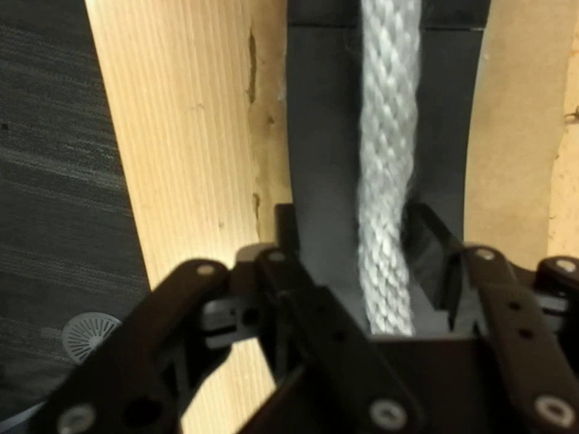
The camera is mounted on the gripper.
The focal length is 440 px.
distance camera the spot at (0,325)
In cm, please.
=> The camera is 136.5 centimetres from the spot at (0,325).
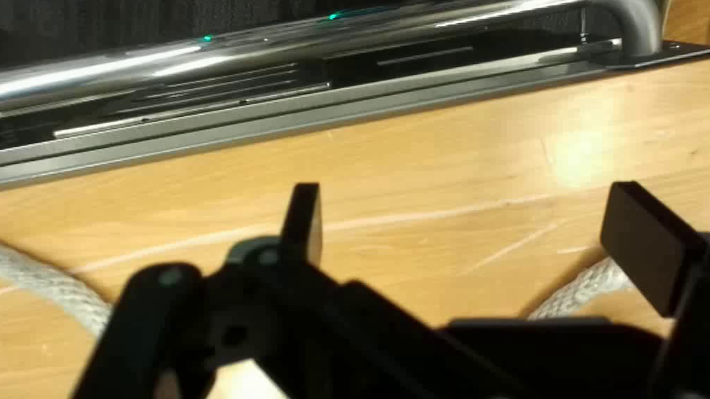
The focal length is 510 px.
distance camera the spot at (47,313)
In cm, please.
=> The camera is 34.3 centimetres from the spot at (47,313).
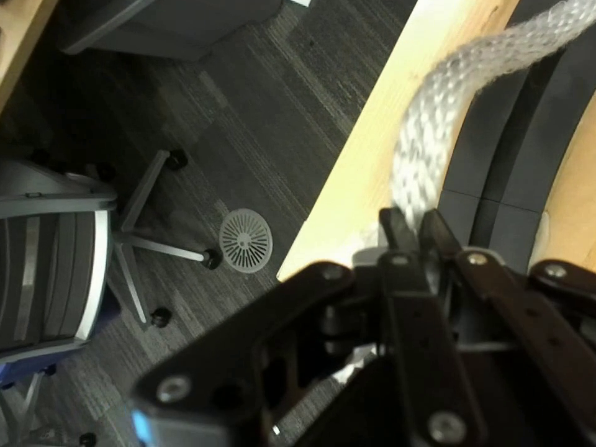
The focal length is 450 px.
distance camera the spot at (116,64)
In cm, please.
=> The camera is 184.8 centimetres from the spot at (116,64).
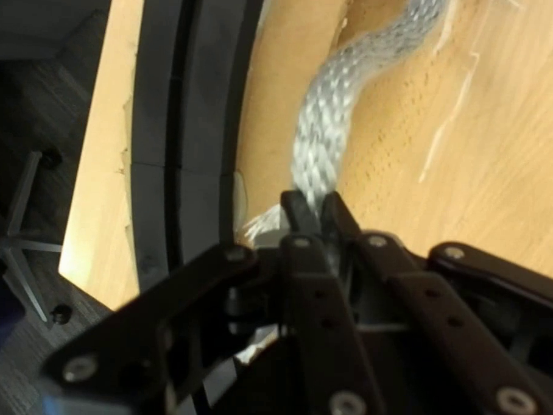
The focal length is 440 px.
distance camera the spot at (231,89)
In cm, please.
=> The camera is 23.9 centimetres from the spot at (231,89).
